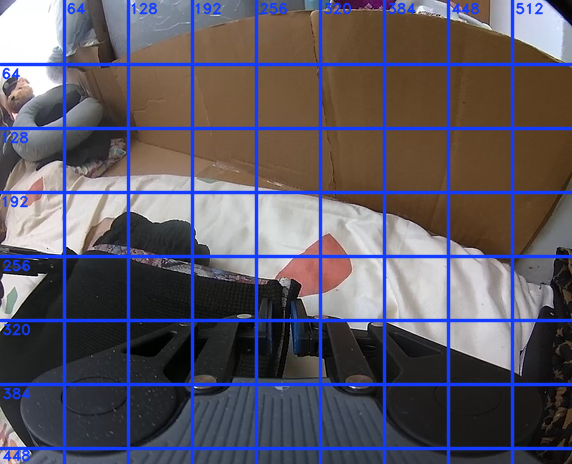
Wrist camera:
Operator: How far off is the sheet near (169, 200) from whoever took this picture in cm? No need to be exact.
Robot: 32 centimetres
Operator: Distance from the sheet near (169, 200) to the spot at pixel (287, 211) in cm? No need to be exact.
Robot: 16 centimetres
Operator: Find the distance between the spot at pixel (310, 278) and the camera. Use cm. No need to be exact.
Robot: 22 centimetres
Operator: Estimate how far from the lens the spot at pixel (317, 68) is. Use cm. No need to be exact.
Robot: 20 centimetres
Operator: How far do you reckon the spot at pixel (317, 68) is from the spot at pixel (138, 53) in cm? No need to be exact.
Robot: 36 centimetres
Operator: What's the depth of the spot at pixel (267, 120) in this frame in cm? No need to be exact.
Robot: 29 centimetres
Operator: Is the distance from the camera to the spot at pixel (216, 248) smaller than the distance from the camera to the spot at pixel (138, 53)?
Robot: yes
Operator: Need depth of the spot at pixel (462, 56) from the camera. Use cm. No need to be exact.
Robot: 11 centimetres
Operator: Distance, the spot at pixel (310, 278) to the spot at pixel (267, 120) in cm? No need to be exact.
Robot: 19 centimetres
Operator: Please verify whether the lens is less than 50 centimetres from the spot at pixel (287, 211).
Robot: yes
